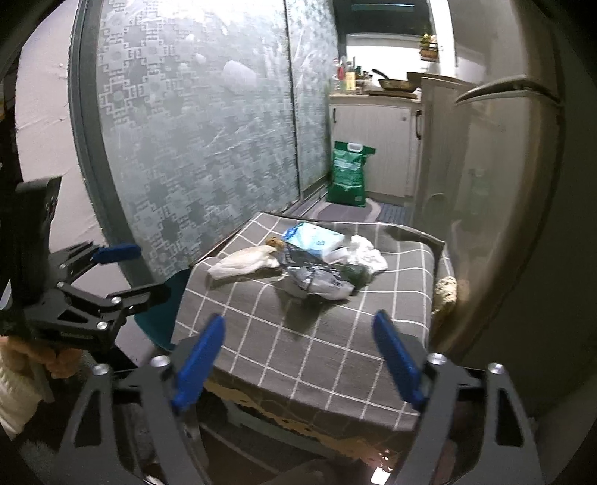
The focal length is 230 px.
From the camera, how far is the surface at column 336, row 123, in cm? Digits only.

133

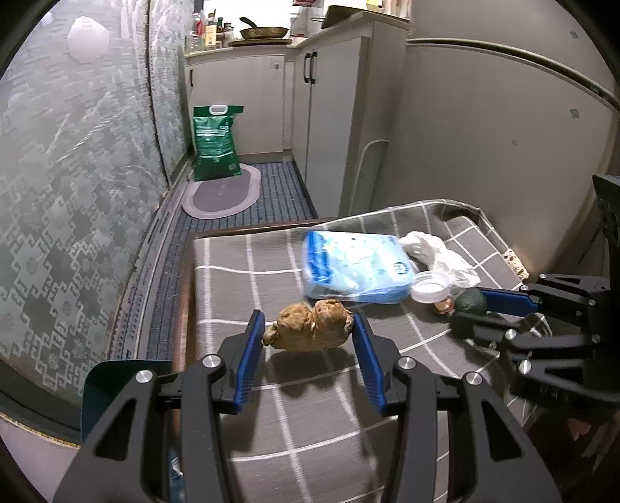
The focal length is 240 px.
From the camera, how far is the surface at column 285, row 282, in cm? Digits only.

17

